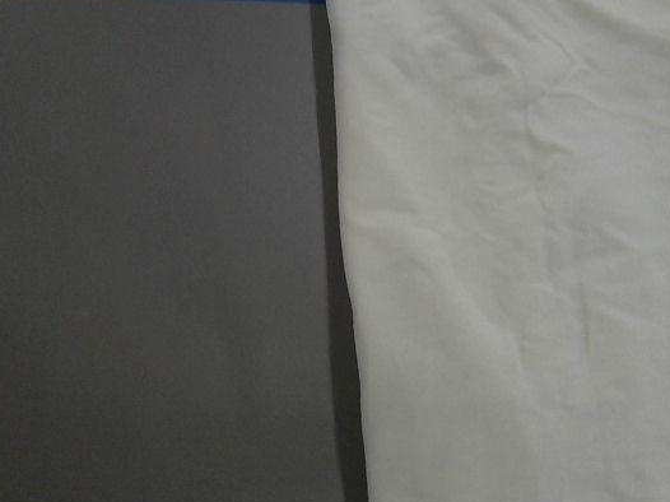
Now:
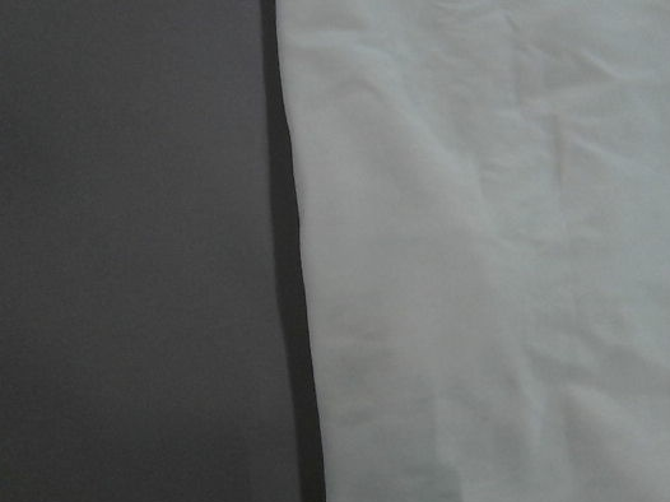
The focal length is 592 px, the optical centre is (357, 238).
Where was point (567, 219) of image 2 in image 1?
[594, 382]
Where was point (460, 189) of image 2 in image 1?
[501, 356]
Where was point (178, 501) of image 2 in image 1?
out of view
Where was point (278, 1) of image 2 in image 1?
[342, 187]
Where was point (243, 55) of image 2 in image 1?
[312, 235]
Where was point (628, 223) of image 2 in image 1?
[648, 384]
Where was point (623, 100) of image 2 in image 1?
[641, 269]
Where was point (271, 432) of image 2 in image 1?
out of view
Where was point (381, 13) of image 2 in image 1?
[430, 196]
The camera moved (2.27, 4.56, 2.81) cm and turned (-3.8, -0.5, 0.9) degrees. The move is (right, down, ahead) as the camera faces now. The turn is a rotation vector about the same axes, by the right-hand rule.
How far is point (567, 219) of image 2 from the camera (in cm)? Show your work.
Match in image 1: (594, 382)
Lens distortion: small
With the camera's turn undone = (594, 382) rotated by (3.8, 0.5, -0.9) degrees = (599, 338)
Parallax in y = 338 - 219 = 119 px
Pixels from centre = 338 - 238 = 100 px
Depth = (focal length × move down - pixels from centre × move ahead) / parallax = (592 × 4.56 - 100 × 2.81) / 119 = (2699.52 - 281) / 119 = 2418.52 / 119 = 20.3 cm
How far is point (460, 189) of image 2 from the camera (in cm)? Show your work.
Match in image 1: (501, 356)
Lens distortion: small
With the camera's turn undone = (501, 356) rotated by (3.8, 0.5, -0.9) degrees = (506, 314)
Parallax in y = 314 - 189 = 125 px
Pixels from centre = 314 - 238 = 76 px
Depth = (focal length × move down - pixels from centre × move ahead) / parallax = (592 × 4.56 - 76 × 2.81) / 125 = (2699.52 - 213.56) / 125 = 2485.96 / 125 = 19.9 cm
